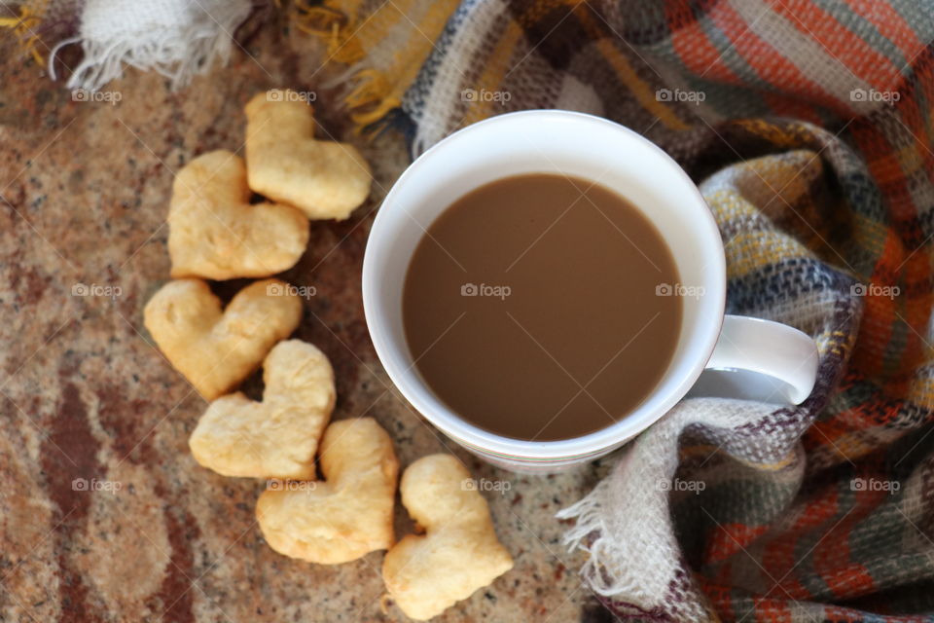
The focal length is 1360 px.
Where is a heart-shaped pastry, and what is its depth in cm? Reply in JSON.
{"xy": [219, 330], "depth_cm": 44.5}
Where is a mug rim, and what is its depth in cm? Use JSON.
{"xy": [487, 436], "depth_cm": 34.4}
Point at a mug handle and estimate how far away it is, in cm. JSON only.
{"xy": [767, 356], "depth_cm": 35.4}
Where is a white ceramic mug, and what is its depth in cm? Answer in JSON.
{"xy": [643, 192], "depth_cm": 37.4}
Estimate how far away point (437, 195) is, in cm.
37.6
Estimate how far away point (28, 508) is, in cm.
44.9
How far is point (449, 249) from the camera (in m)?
0.380
